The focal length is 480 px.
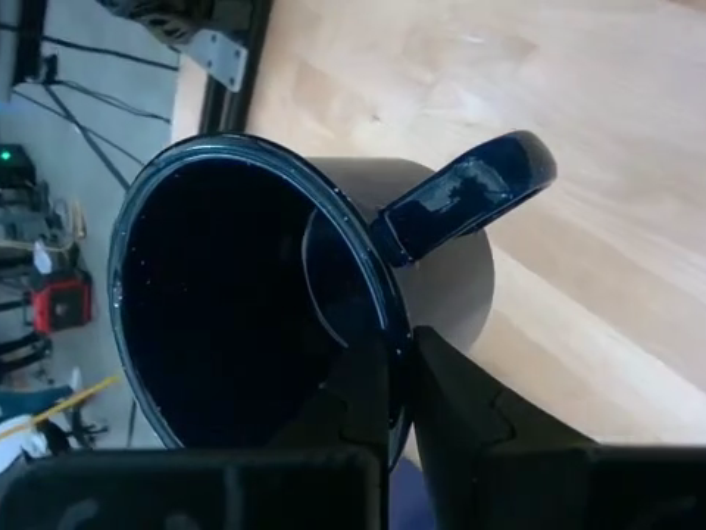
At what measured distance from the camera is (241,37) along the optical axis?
20.90 inches

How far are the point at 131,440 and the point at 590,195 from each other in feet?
13.002

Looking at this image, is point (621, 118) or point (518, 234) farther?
point (518, 234)

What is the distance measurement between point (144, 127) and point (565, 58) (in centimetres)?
282.8

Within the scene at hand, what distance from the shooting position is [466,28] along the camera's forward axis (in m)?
0.366

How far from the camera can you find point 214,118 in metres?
0.607

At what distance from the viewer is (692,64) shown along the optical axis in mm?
272

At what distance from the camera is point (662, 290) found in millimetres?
302

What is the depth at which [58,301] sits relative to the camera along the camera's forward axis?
3.699m

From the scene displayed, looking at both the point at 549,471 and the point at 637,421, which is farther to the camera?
the point at 637,421

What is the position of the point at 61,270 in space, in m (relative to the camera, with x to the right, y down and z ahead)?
(-2.384, 0.042, 3.869)

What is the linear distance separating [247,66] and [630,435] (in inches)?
20.08

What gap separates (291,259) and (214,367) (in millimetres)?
47

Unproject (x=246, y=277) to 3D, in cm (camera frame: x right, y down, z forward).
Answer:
(-3.7, 0.4, 16.6)

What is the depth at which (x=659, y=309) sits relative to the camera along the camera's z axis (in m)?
0.305

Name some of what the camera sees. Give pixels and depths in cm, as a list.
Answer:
- black handled mug [236,296]: 16.5 cm
- desk [646,177]: 29.8 cm

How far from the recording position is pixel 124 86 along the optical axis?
9.347 ft

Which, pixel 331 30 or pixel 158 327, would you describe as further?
pixel 331 30
